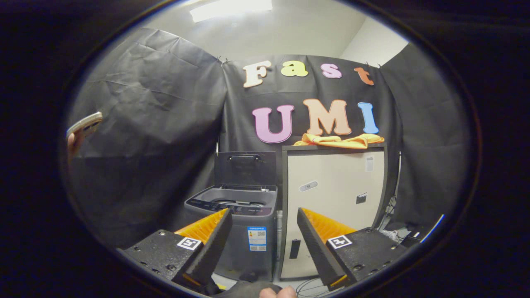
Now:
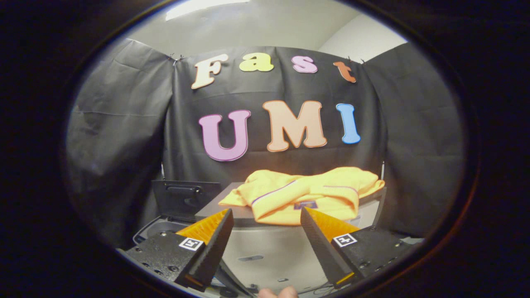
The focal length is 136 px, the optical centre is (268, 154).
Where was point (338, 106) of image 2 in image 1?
[359, 104]
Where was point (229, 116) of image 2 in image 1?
[277, 109]
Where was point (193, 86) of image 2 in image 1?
[244, 85]
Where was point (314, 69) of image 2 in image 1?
[339, 75]
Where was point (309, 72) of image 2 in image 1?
[335, 77]
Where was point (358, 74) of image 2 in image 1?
[376, 77]
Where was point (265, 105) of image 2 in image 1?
[304, 102]
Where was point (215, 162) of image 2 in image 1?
[264, 143]
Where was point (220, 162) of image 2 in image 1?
[268, 143]
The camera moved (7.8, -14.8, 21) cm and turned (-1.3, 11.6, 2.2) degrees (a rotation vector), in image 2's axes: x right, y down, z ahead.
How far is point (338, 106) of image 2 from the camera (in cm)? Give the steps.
In image 1: (359, 104)
Lens distortion: too large to triangulate
Depth by eye ~ 72.1 cm
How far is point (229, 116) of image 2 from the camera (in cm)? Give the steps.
In image 1: (277, 109)
Lens distortion: too large to triangulate
Depth by eye ~ 68.1 cm
